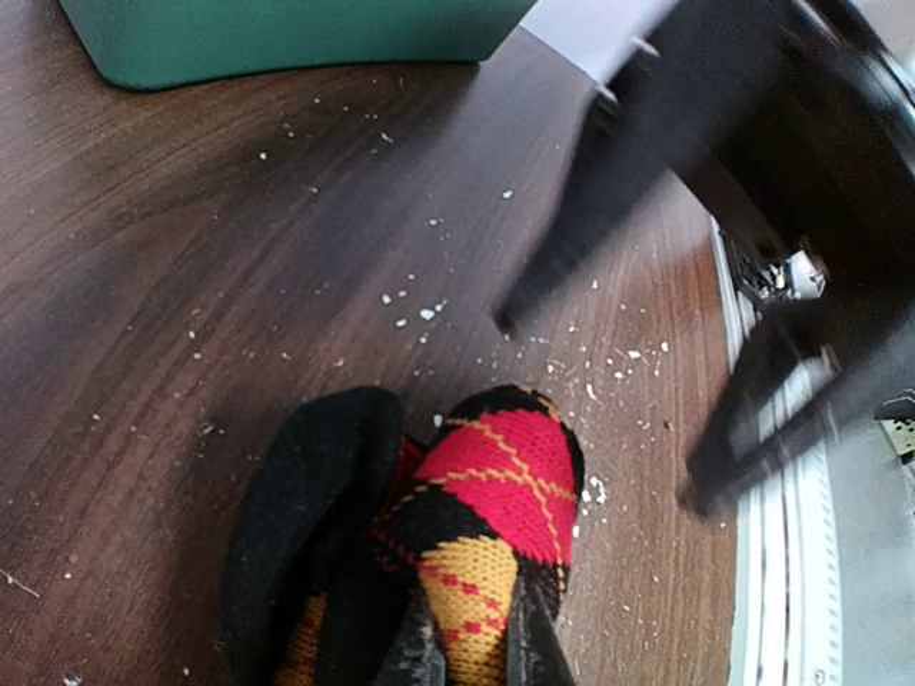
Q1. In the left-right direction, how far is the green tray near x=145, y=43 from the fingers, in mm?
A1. 122 mm left or so.

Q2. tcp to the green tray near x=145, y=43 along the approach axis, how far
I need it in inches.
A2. I'd say 3.7 in.

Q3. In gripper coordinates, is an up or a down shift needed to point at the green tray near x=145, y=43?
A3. It's up in the gripper's frame.

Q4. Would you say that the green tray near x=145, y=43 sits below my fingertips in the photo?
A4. No.

